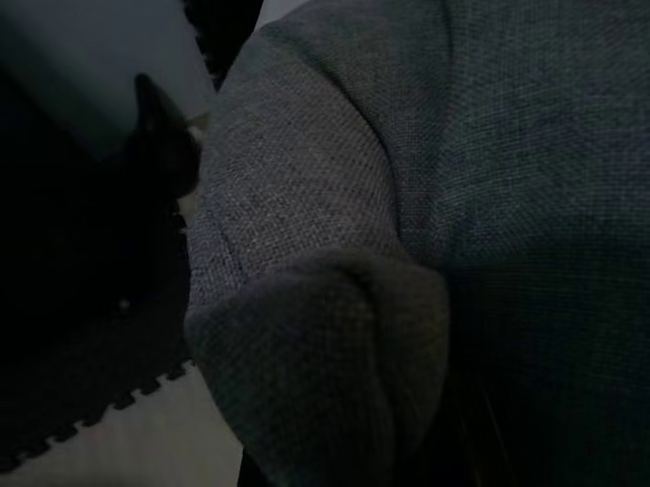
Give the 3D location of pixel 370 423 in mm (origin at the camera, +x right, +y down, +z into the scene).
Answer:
(7, 31, 70)

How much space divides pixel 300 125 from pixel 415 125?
0.025 meters

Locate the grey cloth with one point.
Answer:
[334, 254]

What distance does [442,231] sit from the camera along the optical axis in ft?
0.276

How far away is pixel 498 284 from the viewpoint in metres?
0.077

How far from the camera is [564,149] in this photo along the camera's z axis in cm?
6.9

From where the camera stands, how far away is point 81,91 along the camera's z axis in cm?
96.0

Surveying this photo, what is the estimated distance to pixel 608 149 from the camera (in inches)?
2.60

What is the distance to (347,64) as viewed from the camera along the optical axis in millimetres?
97

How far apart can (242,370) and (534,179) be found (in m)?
0.062

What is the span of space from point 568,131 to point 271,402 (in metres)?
0.069

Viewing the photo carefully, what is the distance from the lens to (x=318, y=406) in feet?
0.231

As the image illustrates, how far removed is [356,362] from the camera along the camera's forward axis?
70 millimetres

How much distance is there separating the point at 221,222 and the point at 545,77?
0.065 metres

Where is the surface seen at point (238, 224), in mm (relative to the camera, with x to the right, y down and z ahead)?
(-17, -3, 79)
